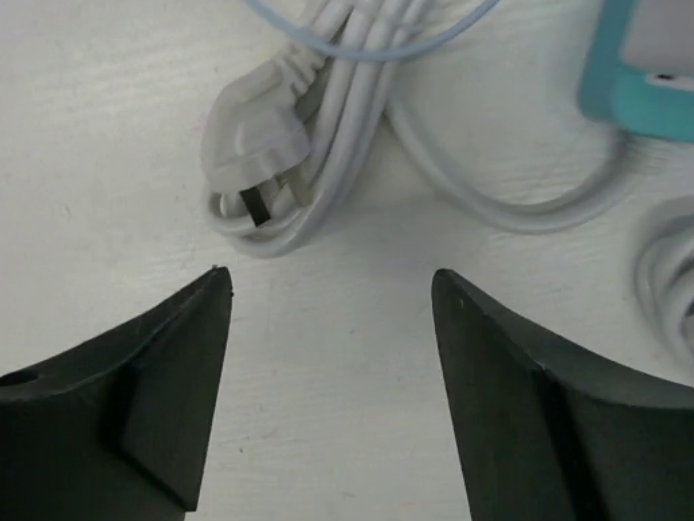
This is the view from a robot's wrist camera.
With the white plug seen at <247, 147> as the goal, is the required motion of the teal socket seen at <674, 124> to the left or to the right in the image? left
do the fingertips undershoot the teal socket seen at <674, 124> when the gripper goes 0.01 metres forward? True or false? true
